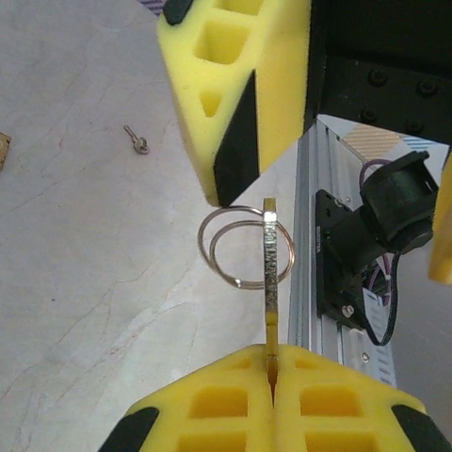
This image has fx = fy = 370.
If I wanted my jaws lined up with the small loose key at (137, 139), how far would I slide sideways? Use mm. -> Best guess: 126mm left.
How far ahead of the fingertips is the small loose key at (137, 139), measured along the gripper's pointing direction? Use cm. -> About 28.2cm, forward only.
